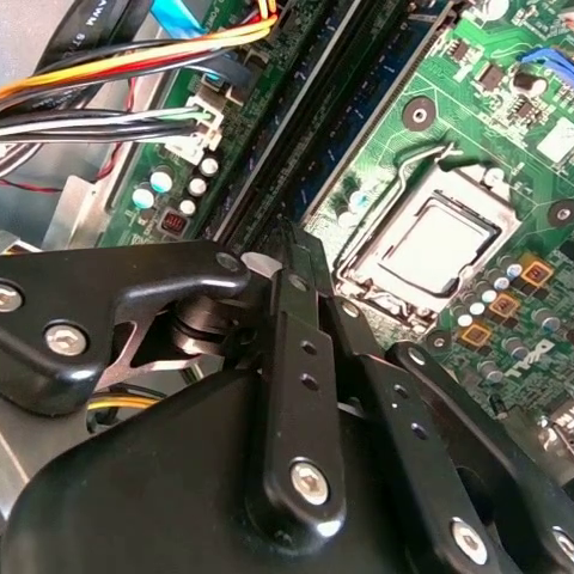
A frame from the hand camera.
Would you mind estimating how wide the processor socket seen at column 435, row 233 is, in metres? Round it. 0.07 metres
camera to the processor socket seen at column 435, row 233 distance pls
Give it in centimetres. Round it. 19 centimetres
